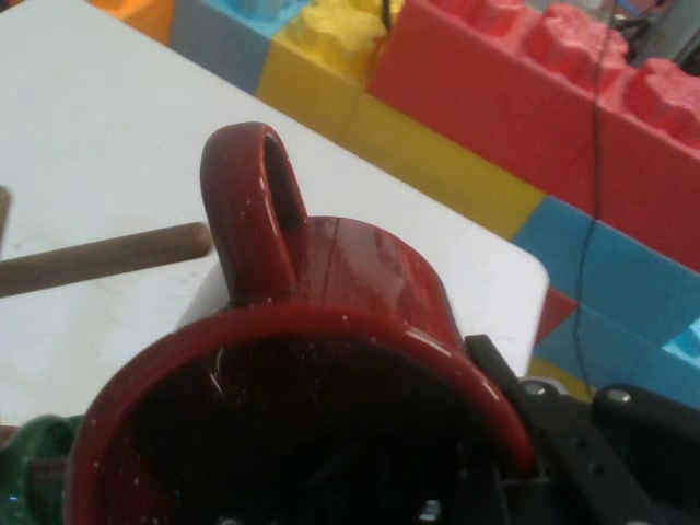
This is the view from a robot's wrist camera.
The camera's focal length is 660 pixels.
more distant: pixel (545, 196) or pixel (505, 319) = Pixel (545, 196)
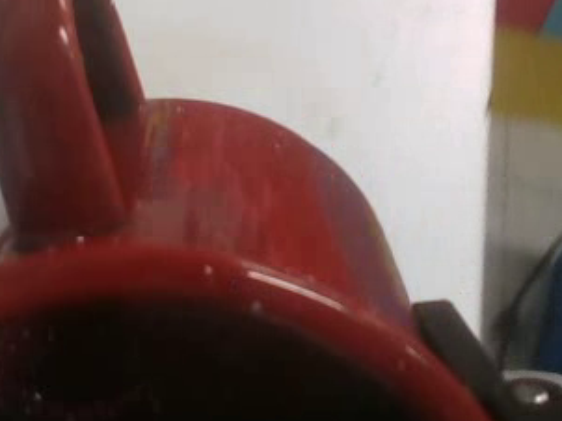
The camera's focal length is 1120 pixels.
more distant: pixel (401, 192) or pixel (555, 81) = Pixel (555, 81)
